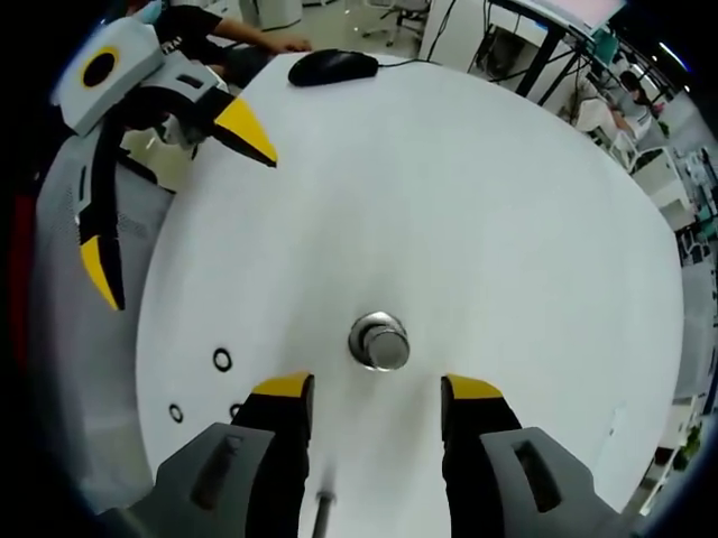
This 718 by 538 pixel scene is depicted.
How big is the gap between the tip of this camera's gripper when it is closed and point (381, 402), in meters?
0.037

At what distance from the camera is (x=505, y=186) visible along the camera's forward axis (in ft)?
0.628

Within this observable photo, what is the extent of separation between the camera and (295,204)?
7.03 inches

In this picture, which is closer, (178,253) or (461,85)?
(178,253)

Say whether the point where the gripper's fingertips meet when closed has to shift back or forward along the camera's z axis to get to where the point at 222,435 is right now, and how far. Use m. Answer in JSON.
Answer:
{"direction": "back", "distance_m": 0.076}

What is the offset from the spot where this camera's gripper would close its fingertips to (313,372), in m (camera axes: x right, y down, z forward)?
(-0.041, 0.007, 0.027)

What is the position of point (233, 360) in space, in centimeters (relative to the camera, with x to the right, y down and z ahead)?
(-10.1, 6.5, 15.1)

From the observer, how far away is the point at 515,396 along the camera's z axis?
0.151 metres

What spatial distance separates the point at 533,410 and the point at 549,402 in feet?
0.070

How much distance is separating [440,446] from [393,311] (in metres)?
0.116

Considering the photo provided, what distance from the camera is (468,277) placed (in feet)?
0.559

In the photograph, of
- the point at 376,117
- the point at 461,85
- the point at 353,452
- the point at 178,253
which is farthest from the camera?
the point at 461,85

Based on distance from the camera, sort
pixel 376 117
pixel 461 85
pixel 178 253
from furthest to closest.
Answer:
pixel 461 85
pixel 376 117
pixel 178 253

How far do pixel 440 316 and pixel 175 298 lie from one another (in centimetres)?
22.0

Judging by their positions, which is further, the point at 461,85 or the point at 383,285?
the point at 461,85

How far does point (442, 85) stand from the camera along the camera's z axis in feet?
0.736

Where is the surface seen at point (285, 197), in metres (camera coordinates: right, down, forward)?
(-0.067, -0.062, 0.180)

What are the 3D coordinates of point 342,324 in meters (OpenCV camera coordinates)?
(-0.017, 0.035, 0.160)

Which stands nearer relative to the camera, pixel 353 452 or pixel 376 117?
pixel 353 452

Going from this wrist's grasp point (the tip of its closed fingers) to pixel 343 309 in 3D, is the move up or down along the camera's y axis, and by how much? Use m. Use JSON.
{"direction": "up", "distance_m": 0.037}

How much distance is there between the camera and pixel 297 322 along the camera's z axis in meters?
0.159

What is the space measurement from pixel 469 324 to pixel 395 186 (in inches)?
4.84

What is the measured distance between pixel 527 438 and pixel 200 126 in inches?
8.24

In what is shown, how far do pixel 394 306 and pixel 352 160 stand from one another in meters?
0.127

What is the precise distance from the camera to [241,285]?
16.3 centimetres

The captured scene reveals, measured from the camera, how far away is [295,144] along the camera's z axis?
0.632 feet

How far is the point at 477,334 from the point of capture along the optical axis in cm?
16.1
